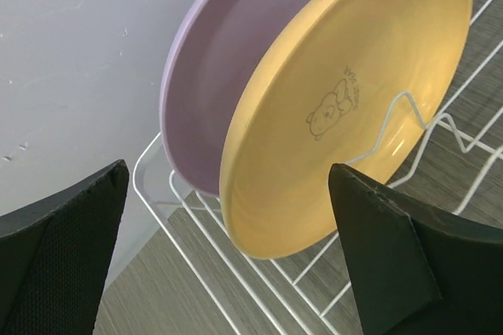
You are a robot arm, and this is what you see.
Question: Would you say the racked orange-yellow plate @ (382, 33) is left or right of the gripper?
Answer: Easy: right.

Question: How far is the fingertip position from the dish rack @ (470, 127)?
Answer: Looks like 220 millimeters.

Question: Robot, how far forward along the approach axis is the racked orange-yellow plate from your fingertips?
Answer: 89 millimeters ahead.

